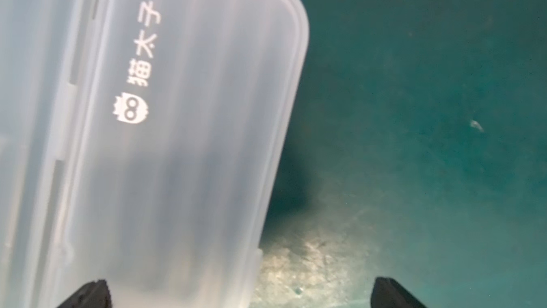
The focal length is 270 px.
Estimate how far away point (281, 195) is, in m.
0.115
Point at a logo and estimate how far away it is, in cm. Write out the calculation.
Location: (136, 109)
Edge pixels: (114, 104), (148, 113)
Size in the image = √((148 - 114)² + (113 - 104)²) = 35 px
Physical size ≈ 1.2 cm
Distance from the camera = focal length · physical size / size in the image = 270 · 1.2 / 35 = 9.3 cm
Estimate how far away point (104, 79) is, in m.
0.096
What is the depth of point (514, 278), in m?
0.136
